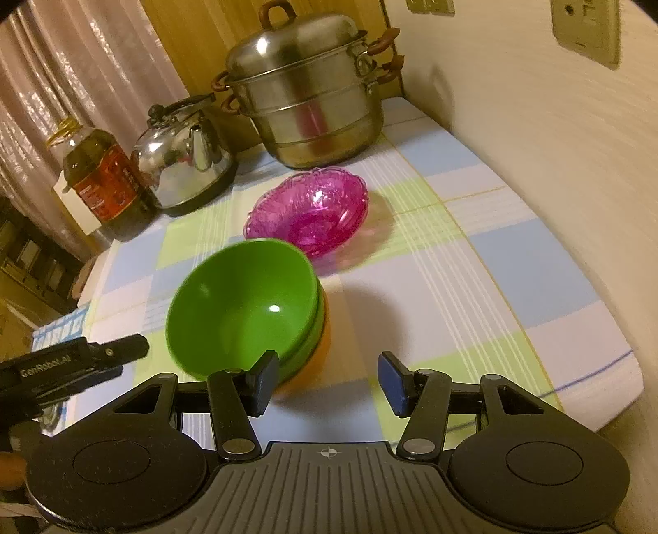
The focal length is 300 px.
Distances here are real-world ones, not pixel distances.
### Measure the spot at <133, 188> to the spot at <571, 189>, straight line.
844 mm

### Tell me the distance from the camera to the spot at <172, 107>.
565 mm

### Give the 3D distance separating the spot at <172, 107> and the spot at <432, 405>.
770 mm

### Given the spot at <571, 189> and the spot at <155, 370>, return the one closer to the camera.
the spot at <571, 189>

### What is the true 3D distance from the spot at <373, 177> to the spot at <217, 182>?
346 mm

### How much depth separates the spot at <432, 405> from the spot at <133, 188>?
535 mm

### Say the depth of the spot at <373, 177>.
509 mm

